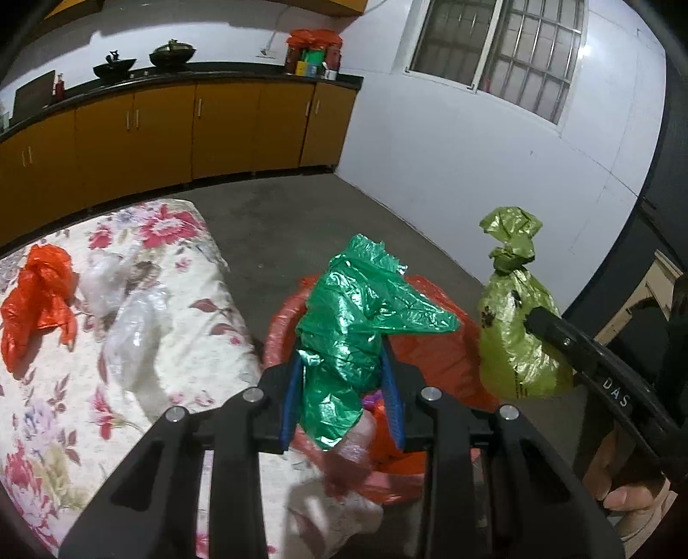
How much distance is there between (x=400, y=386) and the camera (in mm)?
82

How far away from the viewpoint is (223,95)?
1140 mm

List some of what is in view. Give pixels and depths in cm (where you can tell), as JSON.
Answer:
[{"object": "floral bed", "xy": [180, 275], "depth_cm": 28.5}, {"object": "crumpled dark-green bag", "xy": [356, 318], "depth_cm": 10.7}, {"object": "orange-red bag", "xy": [36, 296]}, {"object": "knotted light-green bag", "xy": [511, 339], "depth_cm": 15.4}]

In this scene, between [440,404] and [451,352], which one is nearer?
[440,404]

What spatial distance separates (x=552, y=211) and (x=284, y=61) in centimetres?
216.6

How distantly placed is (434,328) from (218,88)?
1665mm

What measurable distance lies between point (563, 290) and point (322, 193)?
5.237ft

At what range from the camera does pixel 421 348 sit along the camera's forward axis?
39.1 cm

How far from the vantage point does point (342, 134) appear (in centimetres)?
184.2

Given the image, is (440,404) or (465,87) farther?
(465,87)

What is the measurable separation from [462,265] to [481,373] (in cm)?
139.8

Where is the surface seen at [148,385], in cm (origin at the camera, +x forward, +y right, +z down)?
(17.9, -17.8, 9.6)

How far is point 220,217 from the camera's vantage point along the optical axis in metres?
1.291

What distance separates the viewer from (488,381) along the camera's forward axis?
0.170 metres

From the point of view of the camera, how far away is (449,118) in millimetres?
1205

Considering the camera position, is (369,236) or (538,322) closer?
(538,322)

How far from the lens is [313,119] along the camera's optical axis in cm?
161.3

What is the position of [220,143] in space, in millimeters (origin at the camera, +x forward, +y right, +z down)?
(1349, -754, -848)
